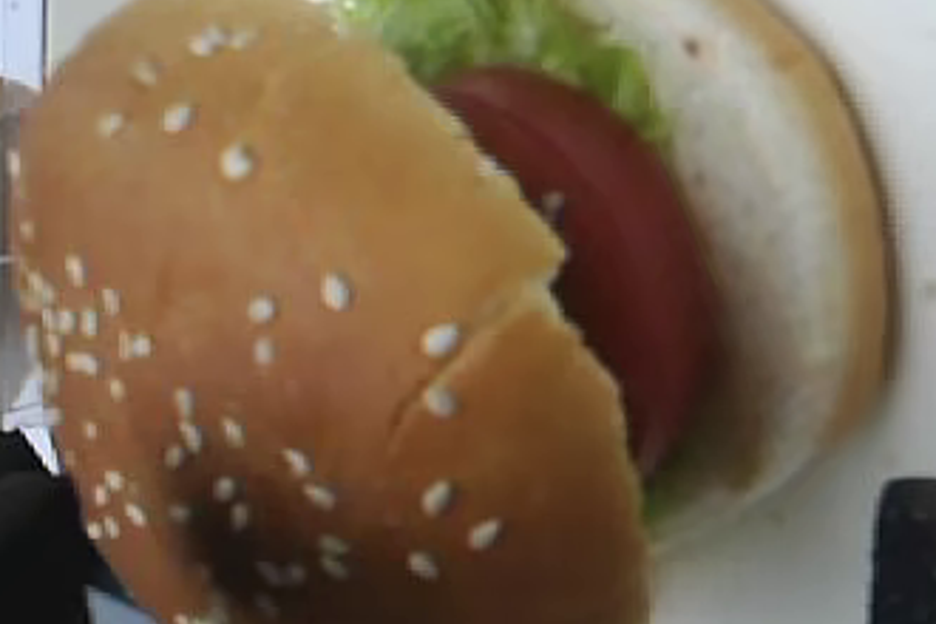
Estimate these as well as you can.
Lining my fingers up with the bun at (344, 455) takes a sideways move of 1.1 centimeters to the left.
